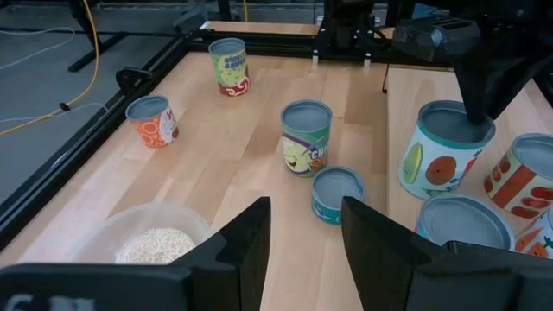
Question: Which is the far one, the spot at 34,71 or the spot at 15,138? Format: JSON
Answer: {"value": "spot at 34,71"}

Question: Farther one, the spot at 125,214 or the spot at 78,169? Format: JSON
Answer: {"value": "spot at 78,169"}

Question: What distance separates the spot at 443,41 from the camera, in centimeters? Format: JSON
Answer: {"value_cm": 18.7}

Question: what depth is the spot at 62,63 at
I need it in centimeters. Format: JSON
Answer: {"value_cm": 247.7}

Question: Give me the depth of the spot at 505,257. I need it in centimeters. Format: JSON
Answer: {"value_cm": 12.3}

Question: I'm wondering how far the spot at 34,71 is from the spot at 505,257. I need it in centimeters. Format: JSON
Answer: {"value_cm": 329.0}

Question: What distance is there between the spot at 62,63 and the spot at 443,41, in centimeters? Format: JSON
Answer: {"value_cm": 316.7}

